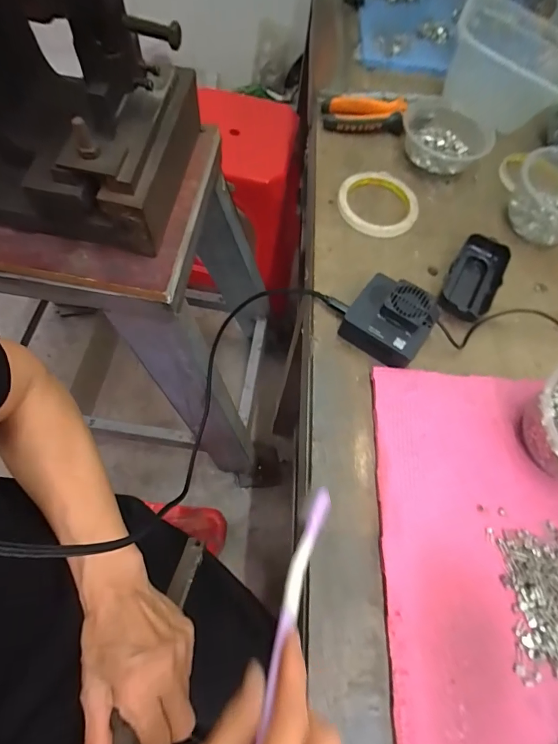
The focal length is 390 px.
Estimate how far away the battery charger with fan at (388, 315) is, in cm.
38.6
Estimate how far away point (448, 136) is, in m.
0.490
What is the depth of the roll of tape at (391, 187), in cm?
47.6
